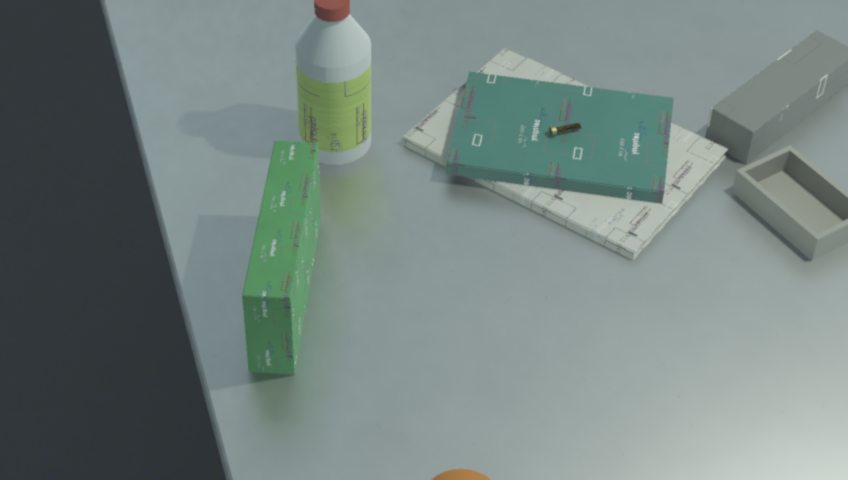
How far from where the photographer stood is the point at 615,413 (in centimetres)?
119.3

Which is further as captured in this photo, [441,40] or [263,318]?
[441,40]

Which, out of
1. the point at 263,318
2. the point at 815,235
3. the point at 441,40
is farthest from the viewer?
the point at 441,40

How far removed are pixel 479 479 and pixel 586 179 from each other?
1.205ft

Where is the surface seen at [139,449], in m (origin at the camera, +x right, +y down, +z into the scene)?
(-0.385, 0.283, 2.118)

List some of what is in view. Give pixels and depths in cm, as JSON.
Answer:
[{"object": "tray", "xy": [796, 201], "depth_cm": 136.3}, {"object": "bottle", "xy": [334, 83], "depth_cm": 132.4}]

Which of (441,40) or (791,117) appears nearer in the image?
(791,117)

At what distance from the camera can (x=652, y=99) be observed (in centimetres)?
142.7

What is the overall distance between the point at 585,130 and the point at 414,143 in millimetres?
153

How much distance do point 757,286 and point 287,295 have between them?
1.315 ft

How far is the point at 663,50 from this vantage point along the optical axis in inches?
59.72

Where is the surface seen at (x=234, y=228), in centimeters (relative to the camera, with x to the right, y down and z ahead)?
(-16.1, -1.0, 132.7)

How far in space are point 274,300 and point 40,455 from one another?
3.491 ft

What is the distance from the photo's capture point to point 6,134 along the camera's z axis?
101.26 inches

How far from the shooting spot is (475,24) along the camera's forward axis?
1.540 m

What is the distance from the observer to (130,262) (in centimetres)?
236.9

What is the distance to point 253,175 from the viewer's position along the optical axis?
1375mm

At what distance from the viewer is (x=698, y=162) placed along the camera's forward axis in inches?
54.60
